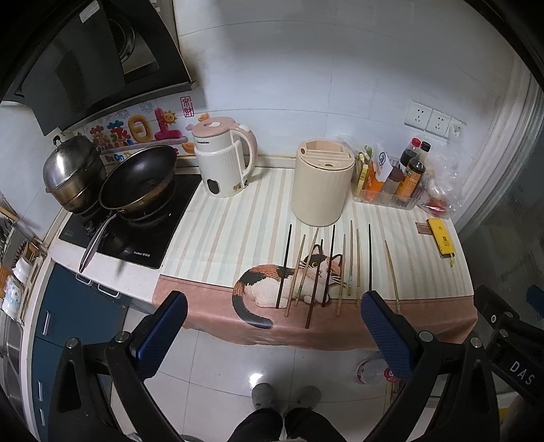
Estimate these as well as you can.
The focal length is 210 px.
whats closer to the camera the beige holder at (321, 187) or the point at (257, 189)
That would be the beige holder at (321, 187).

I'm wondering how far the point at (125, 199) is from the beige holder at (321, 187).
Around 25.4 inches, point to point.

How far away from the viewer does the point at (402, 179) sit?
Depth: 21.6 inches.

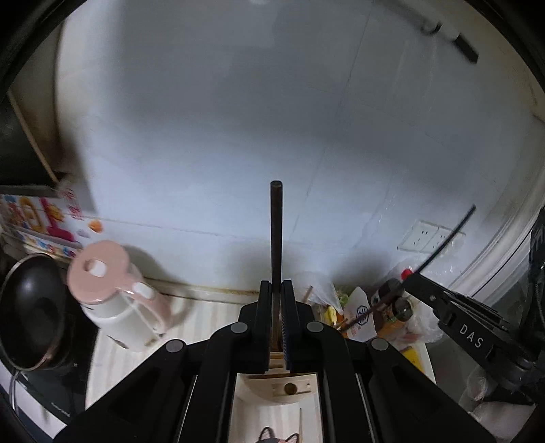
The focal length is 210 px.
whats closer to the camera the pink-lidded kettle at (112, 293) or the wall sockets at (431, 236)
That would be the pink-lidded kettle.

I'm wondering how far the point at (299, 406) is from the point at (307, 173).
Around 18.7 inches, point to point.

How far away from the viewer does the white tiled wall at (238, 119) sit?
Depth: 9.0 inches.

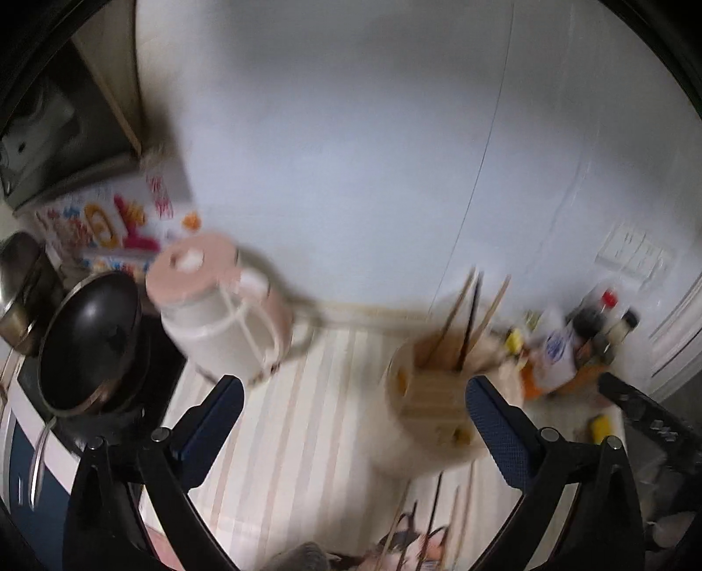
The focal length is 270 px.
whats closer to the camera the pink-lidded kettle at (220, 316) or the cream utensil holder at (432, 395)
That would be the cream utensil holder.

I'm wondering how far the pink-lidded kettle at (220, 316) is from the point at (423, 319).
Around 13.3 inches, point to point.

How far away from the viewer does the point at (264, 125) sit?
Depth: 9.9 inches.

